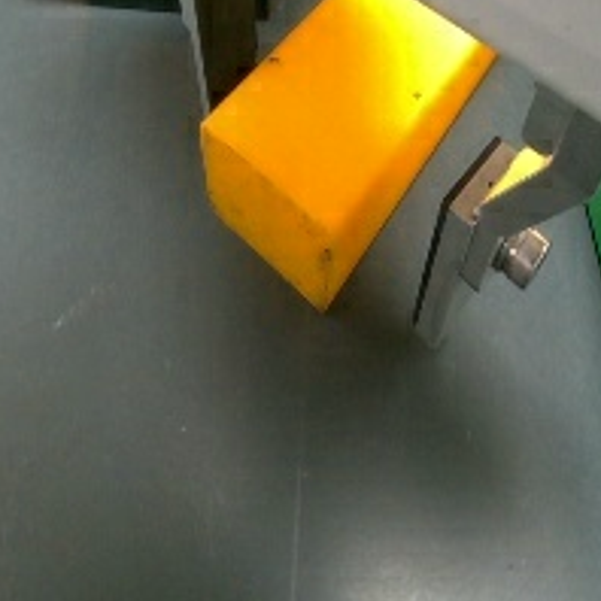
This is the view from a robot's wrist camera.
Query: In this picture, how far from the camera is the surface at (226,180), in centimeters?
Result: 14.5 cm.
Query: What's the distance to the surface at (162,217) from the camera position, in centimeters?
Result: 16.3 cm.
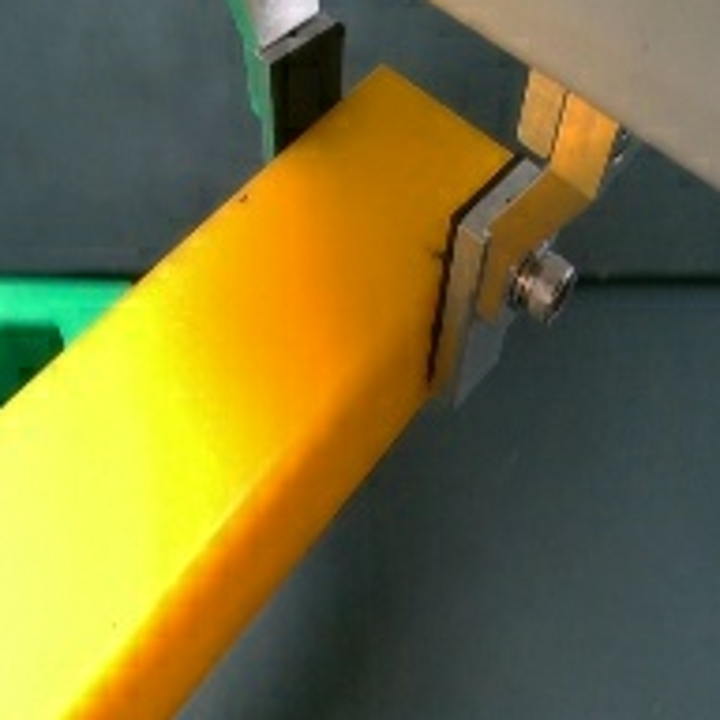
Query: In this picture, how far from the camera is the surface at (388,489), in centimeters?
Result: 28.2 cm.
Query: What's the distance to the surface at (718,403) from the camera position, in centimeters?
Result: 31.5 cm.
